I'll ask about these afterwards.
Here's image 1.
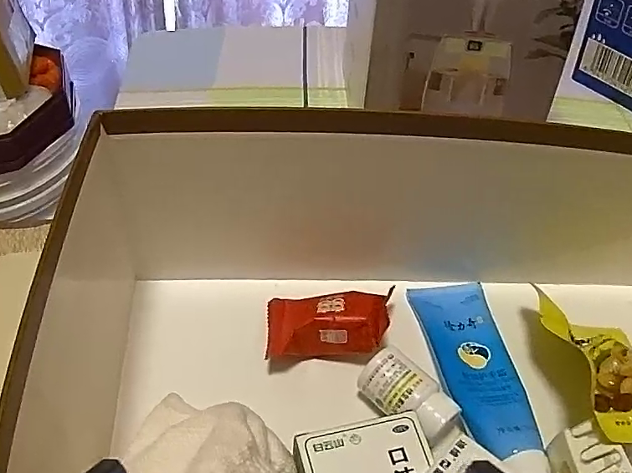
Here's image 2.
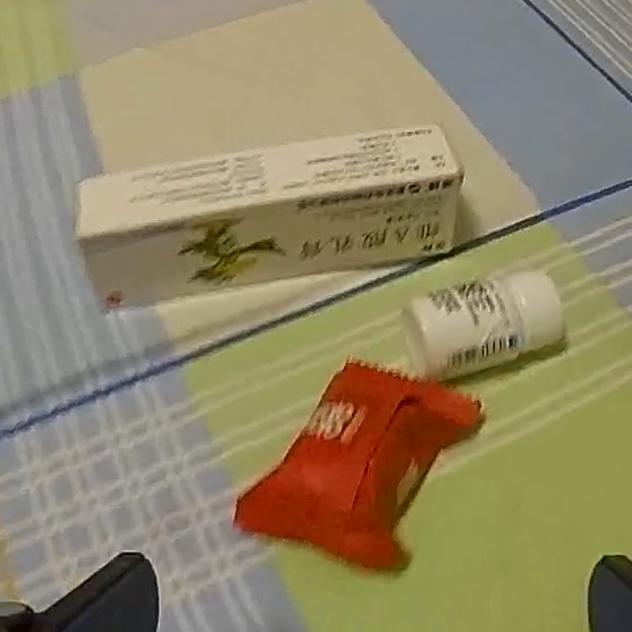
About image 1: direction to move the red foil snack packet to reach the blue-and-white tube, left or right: right
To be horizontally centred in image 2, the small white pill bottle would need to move left.
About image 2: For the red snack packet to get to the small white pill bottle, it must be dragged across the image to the right.
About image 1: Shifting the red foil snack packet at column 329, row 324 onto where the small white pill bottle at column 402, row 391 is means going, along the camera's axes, 3.3cm to the right, 3.0cm down and 2.0cm back.
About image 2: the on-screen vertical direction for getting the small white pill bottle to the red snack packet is down
